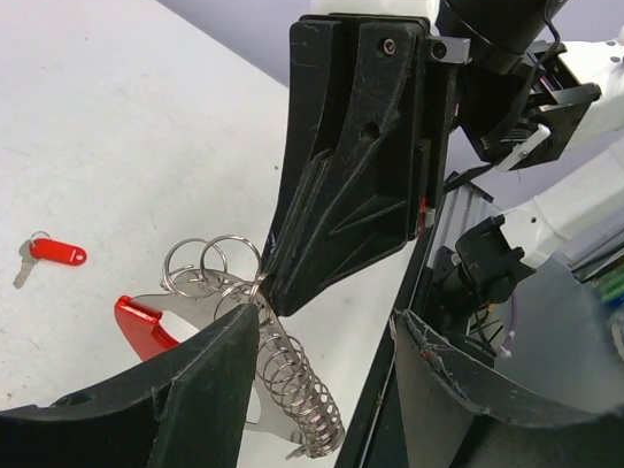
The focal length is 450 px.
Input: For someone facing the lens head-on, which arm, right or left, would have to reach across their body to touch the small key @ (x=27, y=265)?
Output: left
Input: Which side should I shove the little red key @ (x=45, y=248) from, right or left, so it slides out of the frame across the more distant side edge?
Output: left
